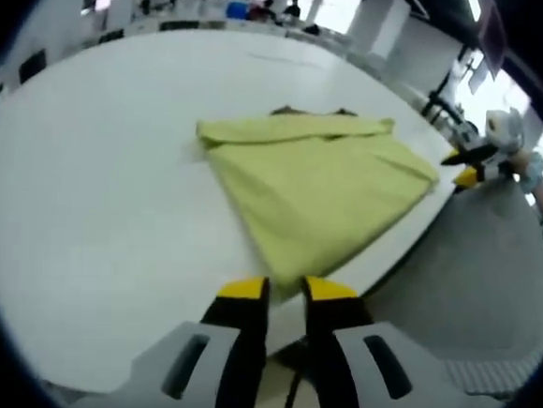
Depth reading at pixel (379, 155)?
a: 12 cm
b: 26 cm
b

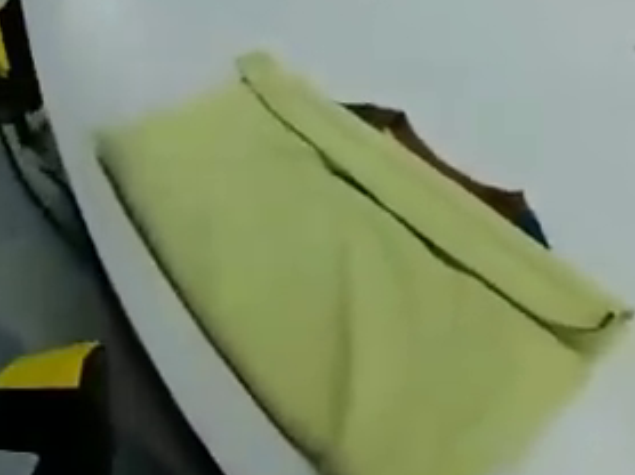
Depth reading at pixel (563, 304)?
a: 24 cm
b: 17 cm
a

